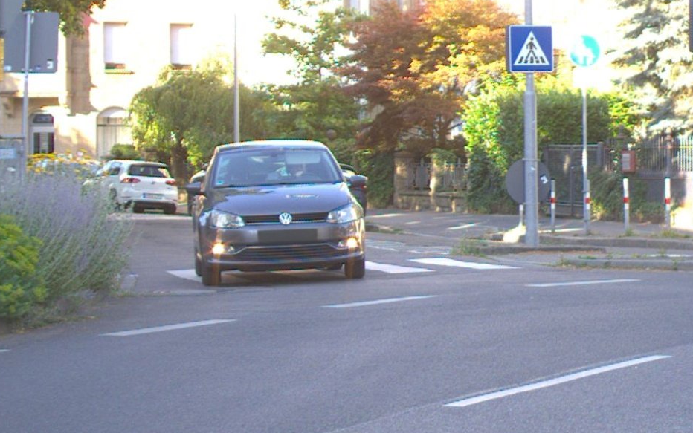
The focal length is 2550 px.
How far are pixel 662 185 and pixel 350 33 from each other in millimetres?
25574

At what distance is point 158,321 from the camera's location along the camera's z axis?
19282mm

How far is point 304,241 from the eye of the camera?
25.4 meters

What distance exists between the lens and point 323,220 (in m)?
25.4

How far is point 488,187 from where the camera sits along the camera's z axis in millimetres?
59277

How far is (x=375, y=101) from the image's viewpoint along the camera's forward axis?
73.4m

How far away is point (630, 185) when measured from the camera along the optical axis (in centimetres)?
4980

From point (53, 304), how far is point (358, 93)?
5380cm

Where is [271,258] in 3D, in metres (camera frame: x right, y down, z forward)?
(-0.74, 0.41, 25.30)

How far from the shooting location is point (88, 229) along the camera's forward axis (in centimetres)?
2032

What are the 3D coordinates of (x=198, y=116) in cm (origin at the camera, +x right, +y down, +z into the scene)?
(-445, -298, 7712)

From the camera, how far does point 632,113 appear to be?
54.4m

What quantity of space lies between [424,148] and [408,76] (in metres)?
2.28

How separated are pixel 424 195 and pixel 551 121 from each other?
9912mm

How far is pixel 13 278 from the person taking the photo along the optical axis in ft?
61.9

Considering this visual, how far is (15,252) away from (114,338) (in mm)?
1347

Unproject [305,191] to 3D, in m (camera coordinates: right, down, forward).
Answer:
(-0.41, -0.24, 25.32)
